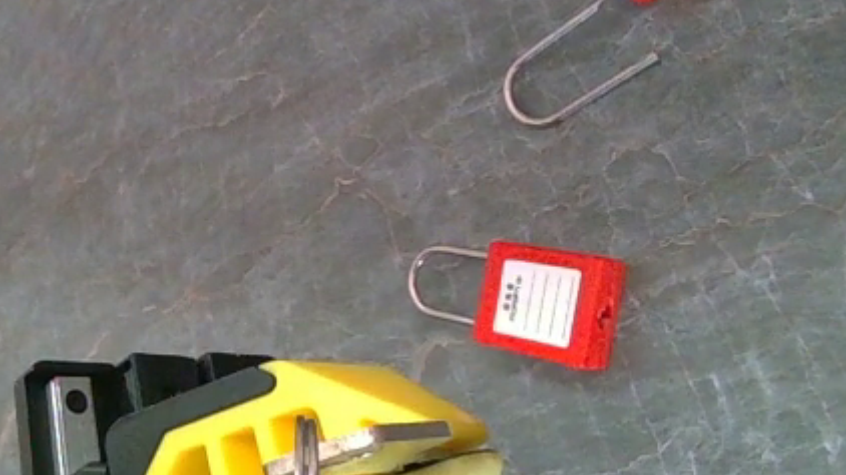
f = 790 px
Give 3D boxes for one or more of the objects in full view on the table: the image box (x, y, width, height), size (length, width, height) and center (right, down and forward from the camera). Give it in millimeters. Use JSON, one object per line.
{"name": "red padlock", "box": [407, 241, 218, 130], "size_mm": [63, 38, 21], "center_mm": [39, 23, 296]}

